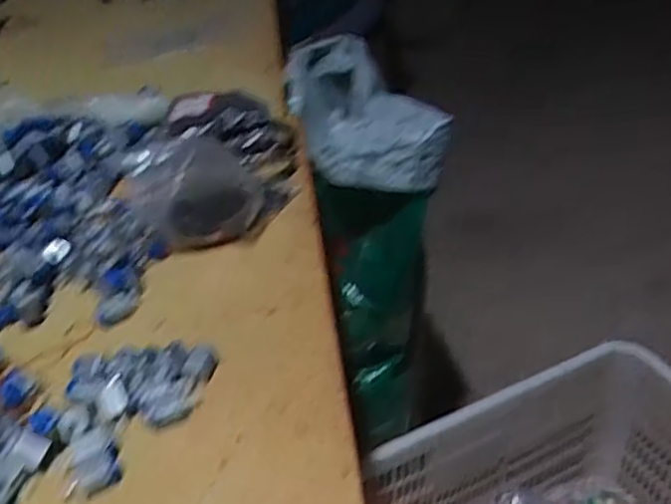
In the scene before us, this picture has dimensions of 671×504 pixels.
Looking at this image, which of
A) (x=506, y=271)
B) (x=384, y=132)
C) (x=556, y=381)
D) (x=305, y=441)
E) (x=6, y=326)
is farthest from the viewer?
(x=506, y=271)

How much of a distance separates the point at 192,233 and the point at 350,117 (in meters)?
0.262

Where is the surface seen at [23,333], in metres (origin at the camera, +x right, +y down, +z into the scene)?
(-0.254, 0.066, 0.543)

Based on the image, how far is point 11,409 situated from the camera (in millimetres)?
455

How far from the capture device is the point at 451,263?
1420 millimetres

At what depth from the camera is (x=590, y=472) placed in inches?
45.57

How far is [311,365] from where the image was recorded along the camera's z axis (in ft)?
1.558

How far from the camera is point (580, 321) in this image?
1595 millimetres

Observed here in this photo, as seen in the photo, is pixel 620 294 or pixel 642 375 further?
pixel 620 294

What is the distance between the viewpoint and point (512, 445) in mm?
1070

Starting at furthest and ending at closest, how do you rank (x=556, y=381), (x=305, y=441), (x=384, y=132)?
(x=556, y=381) > (x=384, y=132) > (x=305, y=441)

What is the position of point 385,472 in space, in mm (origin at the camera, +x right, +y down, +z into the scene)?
(69, 304, 920)

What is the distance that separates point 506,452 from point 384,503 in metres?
0.238

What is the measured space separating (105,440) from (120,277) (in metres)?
0.168

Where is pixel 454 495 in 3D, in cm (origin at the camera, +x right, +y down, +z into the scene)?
(17.8, 36.5, 100.1)

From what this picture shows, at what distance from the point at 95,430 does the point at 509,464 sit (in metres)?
0.832

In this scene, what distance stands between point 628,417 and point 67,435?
3.182ft

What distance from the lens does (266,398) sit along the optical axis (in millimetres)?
459

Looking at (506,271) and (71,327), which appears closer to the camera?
(71,327)

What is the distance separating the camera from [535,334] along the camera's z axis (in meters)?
1.544

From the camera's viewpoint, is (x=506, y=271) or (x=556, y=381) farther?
(x=506, y=271)

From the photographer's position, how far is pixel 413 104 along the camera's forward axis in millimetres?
762

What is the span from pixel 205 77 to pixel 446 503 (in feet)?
2.565
